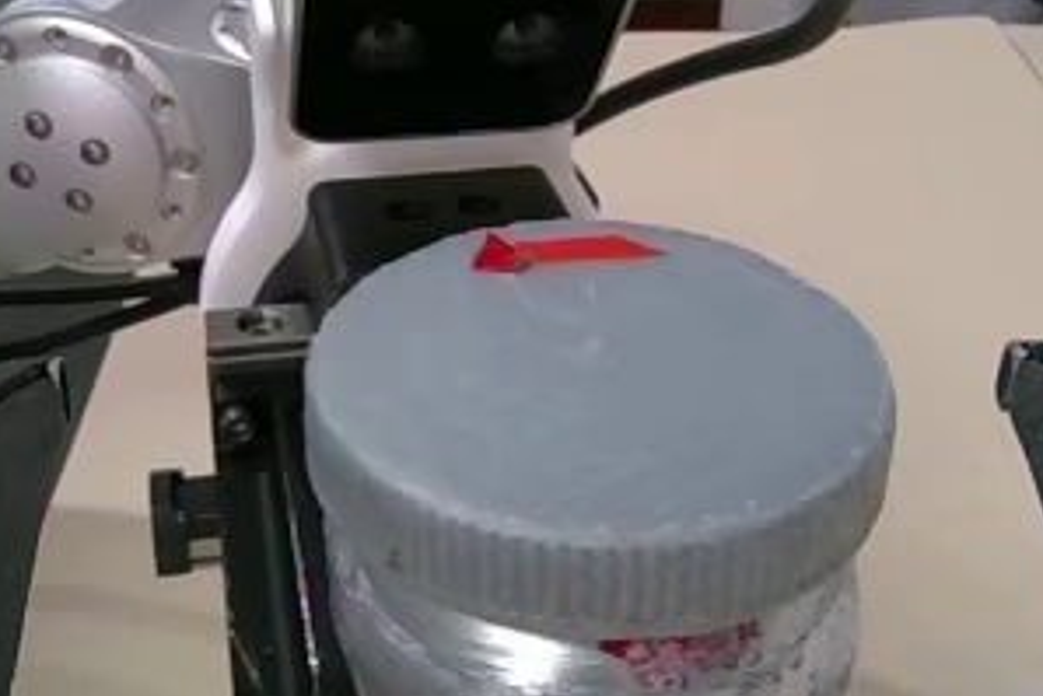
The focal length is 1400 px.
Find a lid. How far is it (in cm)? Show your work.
Pixel: (617, 442)
Edges: (309, 431), (890, 431)
Size in the image = 890 - 309 = 581 px
Real size ≈ 4.2 cm
Depth = focal length × real size / size in the image = 1400 × 4.2 / 581 = 10.1 cm
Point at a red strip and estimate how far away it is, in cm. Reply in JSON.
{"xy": [502, 257], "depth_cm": 12.2}
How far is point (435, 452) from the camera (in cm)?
9.7
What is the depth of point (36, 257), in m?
0.283
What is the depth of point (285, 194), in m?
0.198
